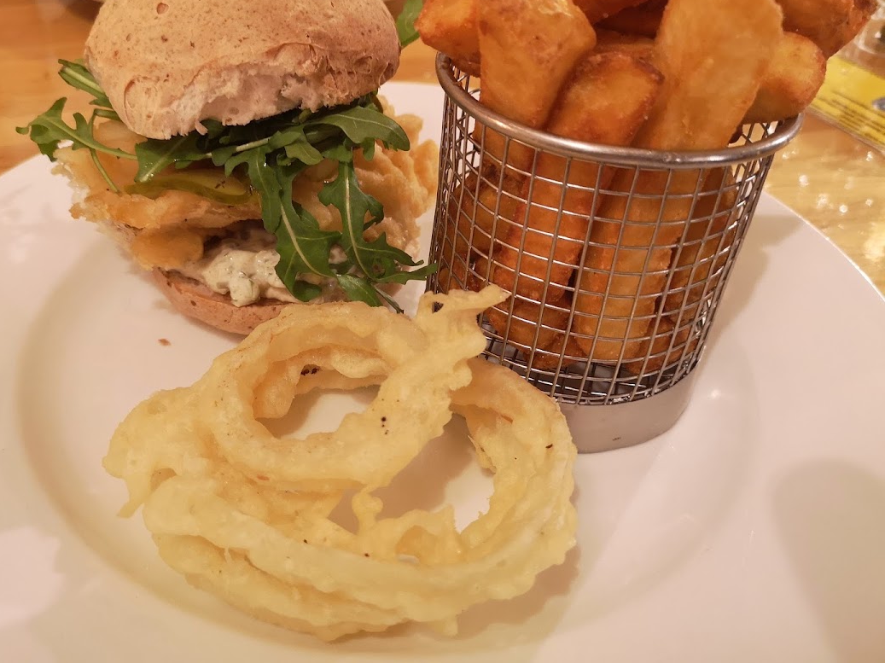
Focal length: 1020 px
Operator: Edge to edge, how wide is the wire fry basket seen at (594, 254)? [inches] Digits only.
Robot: 4.0
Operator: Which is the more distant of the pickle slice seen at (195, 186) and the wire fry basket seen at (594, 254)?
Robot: pickle slice
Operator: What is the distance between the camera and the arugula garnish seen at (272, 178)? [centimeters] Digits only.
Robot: 30.6
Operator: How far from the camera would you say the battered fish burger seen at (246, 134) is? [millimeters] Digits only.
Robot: 311
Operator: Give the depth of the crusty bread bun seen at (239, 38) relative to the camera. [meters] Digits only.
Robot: 0.291
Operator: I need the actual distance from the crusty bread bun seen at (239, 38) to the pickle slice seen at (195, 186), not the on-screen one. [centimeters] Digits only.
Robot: 4.9
